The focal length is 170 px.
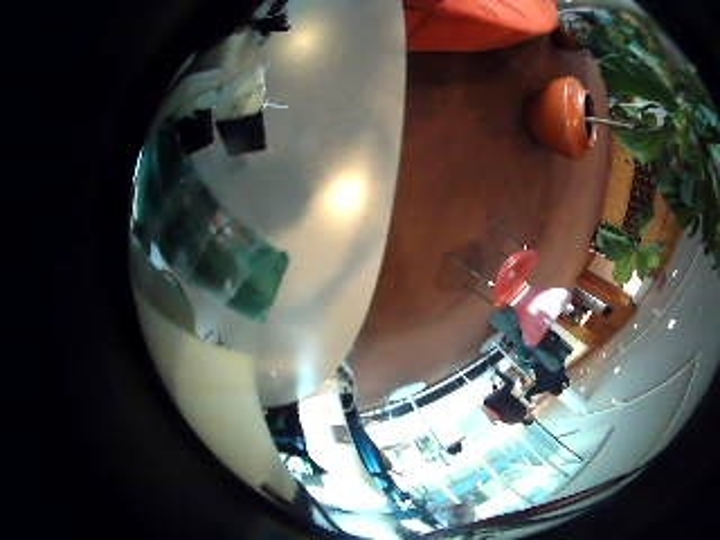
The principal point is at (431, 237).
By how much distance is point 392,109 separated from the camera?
10.2cm

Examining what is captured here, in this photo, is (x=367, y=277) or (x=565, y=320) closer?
(x=367, y=277)

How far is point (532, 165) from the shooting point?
1.36 meters

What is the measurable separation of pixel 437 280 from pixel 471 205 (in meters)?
0.63

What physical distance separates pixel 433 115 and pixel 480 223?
2.777 feet

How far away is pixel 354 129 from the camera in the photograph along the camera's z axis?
96 mm

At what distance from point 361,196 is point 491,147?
1242 mm

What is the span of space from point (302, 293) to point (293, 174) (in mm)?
99

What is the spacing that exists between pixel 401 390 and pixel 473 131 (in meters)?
3.18

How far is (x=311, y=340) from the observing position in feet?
0.46

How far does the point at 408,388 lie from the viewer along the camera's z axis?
198.0 centimetres

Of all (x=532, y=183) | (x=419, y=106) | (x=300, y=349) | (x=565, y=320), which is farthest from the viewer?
(x=565, y=320)

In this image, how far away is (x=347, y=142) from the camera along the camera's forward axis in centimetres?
9.9

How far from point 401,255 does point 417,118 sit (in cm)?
82.1

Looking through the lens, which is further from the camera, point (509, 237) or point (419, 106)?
point (509, 237)

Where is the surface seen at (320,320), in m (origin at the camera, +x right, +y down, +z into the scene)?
(-0.111, 0.082, 0.138)

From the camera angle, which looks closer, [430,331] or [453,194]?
[453,194]

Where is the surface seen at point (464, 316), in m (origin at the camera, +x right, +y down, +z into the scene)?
(0.362, 0.873, 1.761)

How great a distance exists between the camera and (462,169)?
104.7 cm

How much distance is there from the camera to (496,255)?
5.189 feet

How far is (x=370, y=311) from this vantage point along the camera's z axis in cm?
113.0

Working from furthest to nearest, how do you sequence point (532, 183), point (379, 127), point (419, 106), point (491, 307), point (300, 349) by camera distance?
point (491, 307), point (532, 183), point (419, 106), point (300, 349), point (379, 127)

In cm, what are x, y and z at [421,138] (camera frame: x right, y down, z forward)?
(-5.6, -54.8, 84.8)
